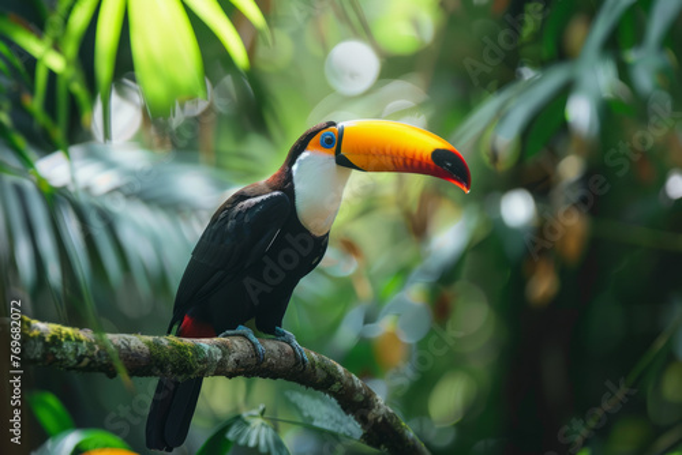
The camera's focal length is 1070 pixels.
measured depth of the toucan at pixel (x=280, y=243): 134 centimeters.
